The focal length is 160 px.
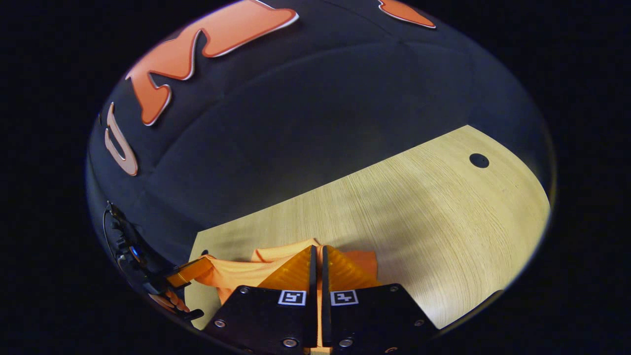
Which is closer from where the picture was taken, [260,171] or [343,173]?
[260,171]

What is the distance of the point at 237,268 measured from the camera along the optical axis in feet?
0.78

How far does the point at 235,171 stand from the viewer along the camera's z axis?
29.7cm

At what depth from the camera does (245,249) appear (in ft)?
1.04

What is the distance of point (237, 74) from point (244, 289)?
273mm

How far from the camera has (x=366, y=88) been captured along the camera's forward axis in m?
0.21

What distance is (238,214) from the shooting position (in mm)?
410

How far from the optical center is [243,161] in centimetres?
28.4

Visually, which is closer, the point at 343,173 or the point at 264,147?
the point at 264,147

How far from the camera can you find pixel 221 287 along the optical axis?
21.8 cm

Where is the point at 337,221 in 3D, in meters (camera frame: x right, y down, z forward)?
(0.039, 0.084, 0.282)

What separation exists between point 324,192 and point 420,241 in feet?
0.76

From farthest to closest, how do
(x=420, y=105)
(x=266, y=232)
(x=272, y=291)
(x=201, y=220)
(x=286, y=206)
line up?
(x=201, y=220) > (x=286, y=206) > (x=266, y=232) > (x=420, y=105) > (x=272, y=291)

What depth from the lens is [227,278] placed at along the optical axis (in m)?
0.23

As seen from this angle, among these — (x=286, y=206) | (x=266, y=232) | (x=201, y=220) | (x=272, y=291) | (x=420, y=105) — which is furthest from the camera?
(x=201, y=220)

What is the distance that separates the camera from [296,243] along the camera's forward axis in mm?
274

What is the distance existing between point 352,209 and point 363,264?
0.12 metres

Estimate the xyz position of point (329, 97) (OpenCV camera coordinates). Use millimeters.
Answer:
(21, -149, 217)

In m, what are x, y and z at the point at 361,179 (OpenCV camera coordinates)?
(0.099, -0.006, 0.336)

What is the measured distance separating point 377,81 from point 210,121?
28.9 centimetres

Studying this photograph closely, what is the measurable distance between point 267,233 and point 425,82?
0.50 meters

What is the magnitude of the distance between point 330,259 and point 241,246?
0.31 m

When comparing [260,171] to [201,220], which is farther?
[201,220]
